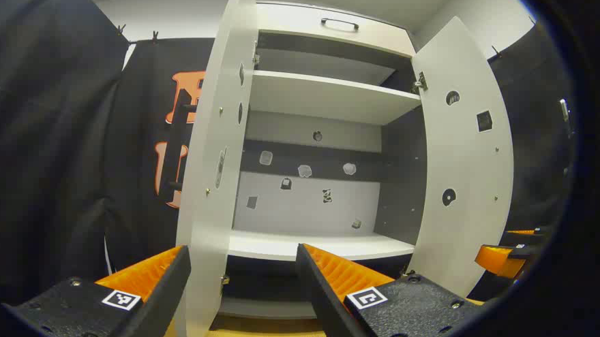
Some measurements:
Of the white cabinet at pixel [327, 98] and pixel [143, 18], the more distant from the viewpoint is pixel [143, 18].
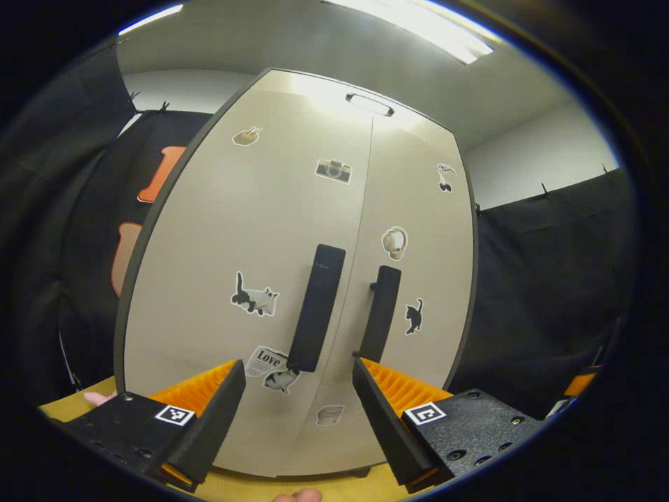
Of pixel [378, 141] and pixel [320, 228], the more distant from the viewpoint is pixel [378, 141].
